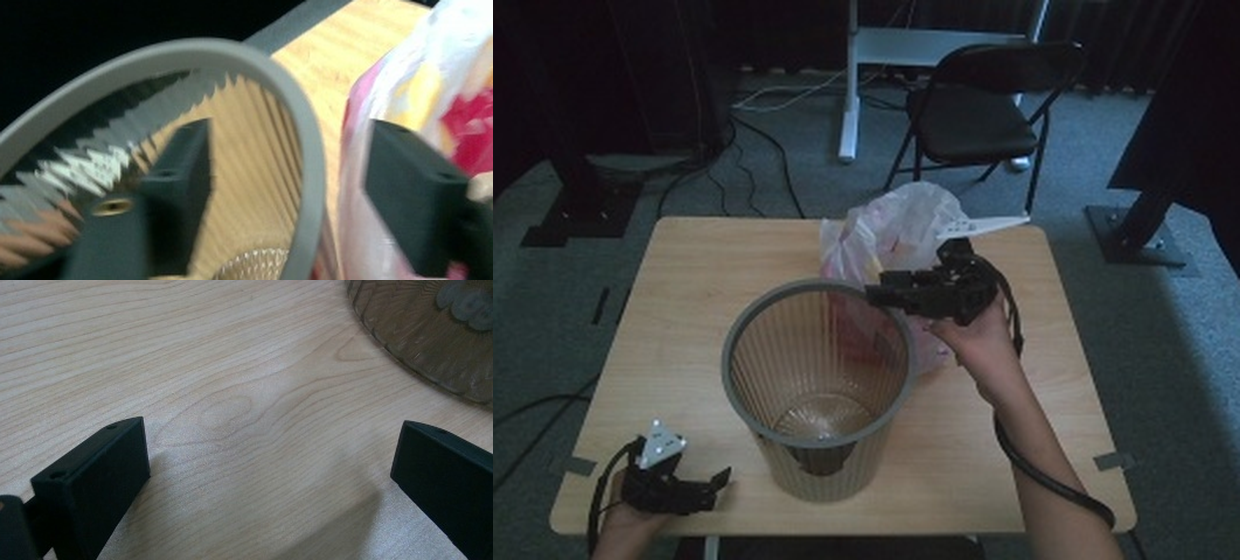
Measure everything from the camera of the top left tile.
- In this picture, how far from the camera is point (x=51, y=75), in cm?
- about 97.9 centimeters
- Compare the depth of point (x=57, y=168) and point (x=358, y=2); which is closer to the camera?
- point (x=57, y=168)
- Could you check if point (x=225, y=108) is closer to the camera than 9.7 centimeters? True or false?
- false
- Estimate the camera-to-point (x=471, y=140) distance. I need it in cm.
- about 18.8 centimeters
